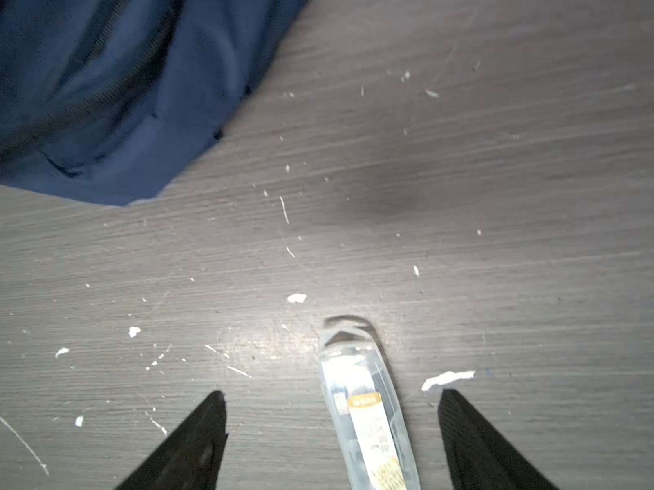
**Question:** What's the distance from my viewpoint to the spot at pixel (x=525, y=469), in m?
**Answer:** 0.059 meters

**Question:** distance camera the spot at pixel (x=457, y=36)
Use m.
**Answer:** 0.147 meters

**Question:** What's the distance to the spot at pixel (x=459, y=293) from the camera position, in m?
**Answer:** 0.166 meters

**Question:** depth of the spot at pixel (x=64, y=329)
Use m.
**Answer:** 0.245 meters

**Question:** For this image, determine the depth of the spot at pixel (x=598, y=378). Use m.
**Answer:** 0.154 meters

